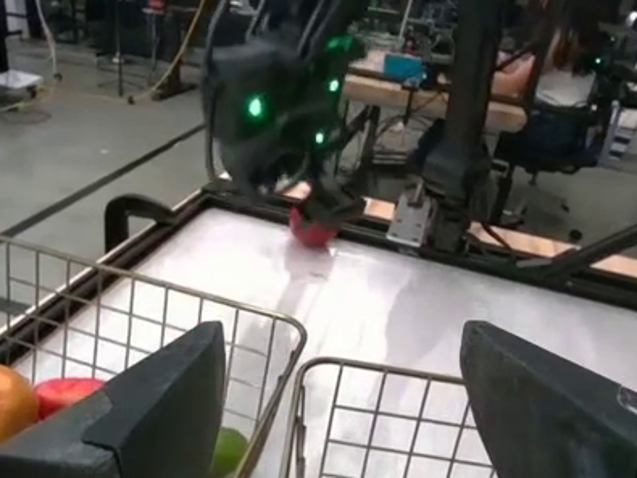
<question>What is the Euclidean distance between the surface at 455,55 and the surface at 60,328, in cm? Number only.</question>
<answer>52.8</answer>
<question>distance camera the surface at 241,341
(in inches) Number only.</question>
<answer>21.4</answer>
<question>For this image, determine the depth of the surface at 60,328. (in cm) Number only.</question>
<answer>51.4</answer>
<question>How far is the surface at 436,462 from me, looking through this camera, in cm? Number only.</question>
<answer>43.3</answer>
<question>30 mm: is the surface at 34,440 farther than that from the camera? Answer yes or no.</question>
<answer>Yes.</answer>
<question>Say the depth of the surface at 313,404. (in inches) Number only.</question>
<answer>18.7</answer>
